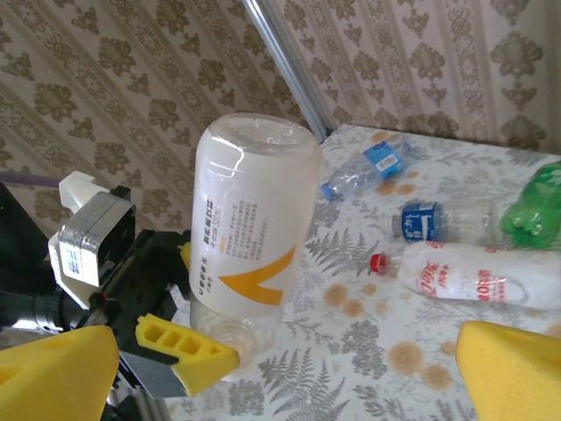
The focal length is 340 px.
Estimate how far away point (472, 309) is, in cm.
43.1
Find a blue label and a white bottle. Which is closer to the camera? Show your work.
Blue label: at (382, 155), depth ≈ 65.4 cm
White bottle: at (259, 162), depth ≈ 15.2 cm
Comparison: 15.2 < 65.4
Answer: white bottle
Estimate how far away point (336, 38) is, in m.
0.700
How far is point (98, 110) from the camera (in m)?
0.659
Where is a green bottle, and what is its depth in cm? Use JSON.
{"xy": [532, 219], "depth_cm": 41.7}
